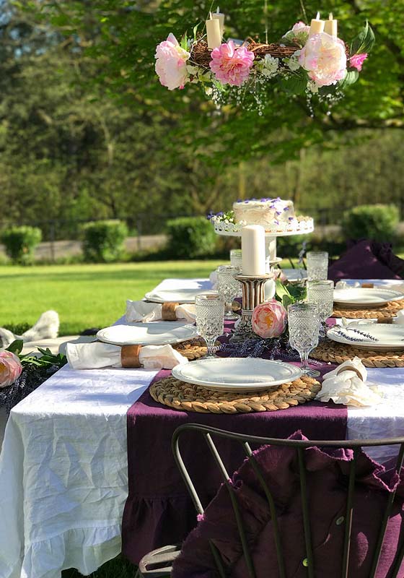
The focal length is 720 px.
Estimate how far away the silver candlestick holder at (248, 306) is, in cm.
277.3
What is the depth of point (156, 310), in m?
3.33
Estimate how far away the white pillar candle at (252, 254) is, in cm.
271.9
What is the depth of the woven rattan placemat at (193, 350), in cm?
266.6
